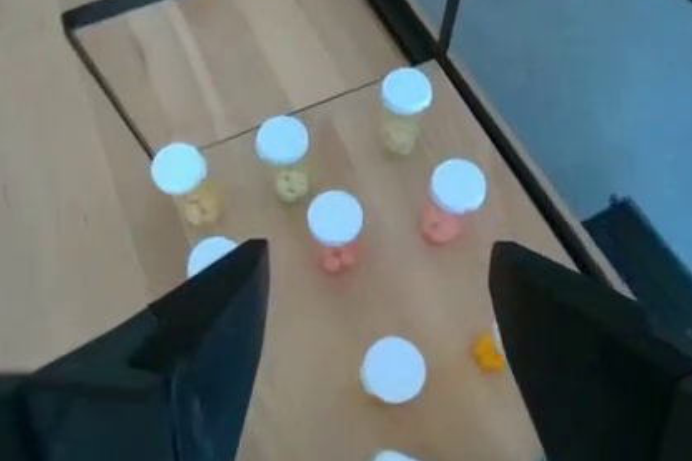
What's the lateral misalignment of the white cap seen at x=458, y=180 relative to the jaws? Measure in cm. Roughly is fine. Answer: 5 to the right
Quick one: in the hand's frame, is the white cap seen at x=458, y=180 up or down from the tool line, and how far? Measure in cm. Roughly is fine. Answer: 4 down
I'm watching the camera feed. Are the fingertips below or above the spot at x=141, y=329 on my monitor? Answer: Above
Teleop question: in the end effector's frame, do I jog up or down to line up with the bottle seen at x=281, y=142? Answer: down
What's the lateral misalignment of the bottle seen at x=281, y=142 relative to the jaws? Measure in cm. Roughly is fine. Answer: 3 to the left
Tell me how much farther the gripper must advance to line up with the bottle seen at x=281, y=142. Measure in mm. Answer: 169
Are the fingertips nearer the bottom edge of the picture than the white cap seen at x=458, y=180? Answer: Yes
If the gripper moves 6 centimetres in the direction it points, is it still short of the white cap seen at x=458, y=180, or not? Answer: Yes
